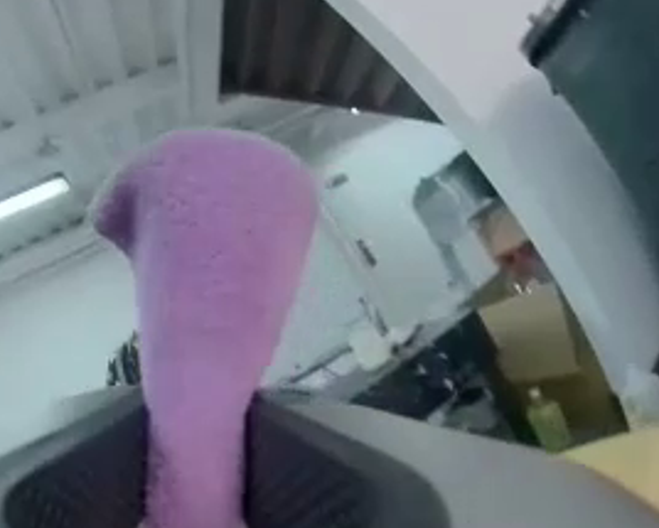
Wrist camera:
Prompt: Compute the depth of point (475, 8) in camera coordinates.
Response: 1197 mm

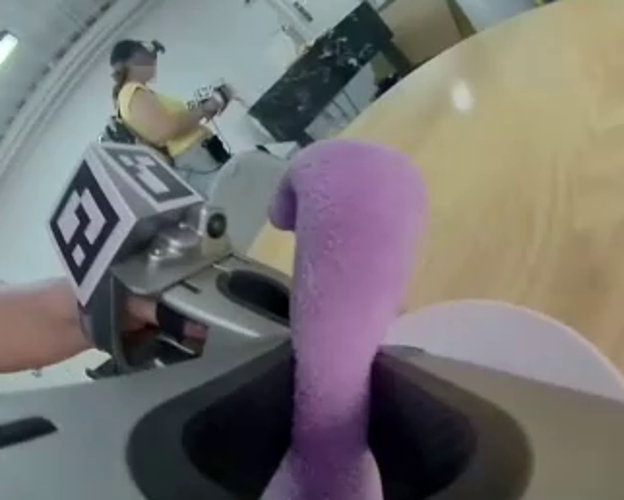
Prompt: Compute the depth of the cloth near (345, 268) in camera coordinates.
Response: 92 mm

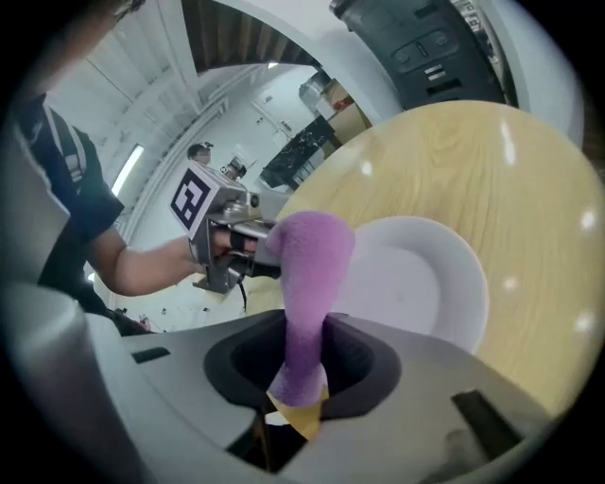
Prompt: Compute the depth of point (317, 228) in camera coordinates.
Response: 94 mm

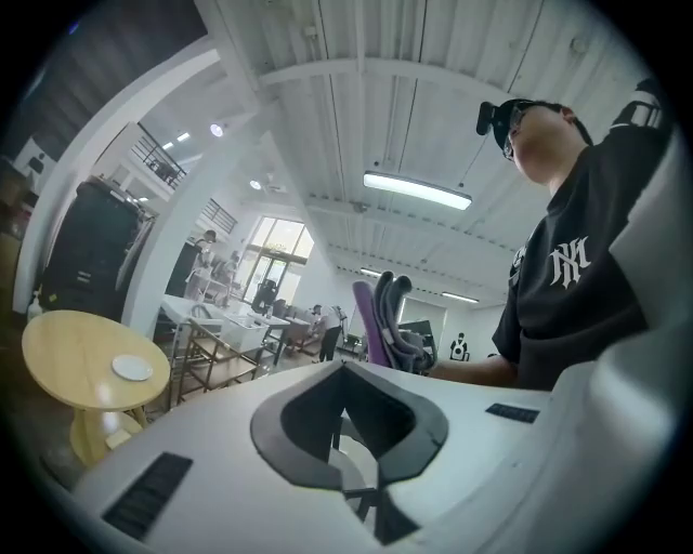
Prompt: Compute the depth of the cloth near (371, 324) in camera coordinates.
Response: 172 mm

